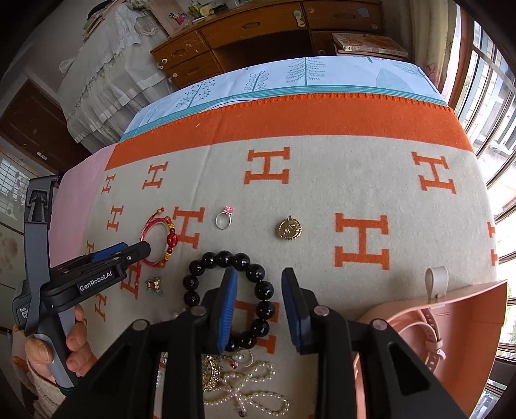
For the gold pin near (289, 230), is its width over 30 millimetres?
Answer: no
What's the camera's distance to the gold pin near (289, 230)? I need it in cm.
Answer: 16.1
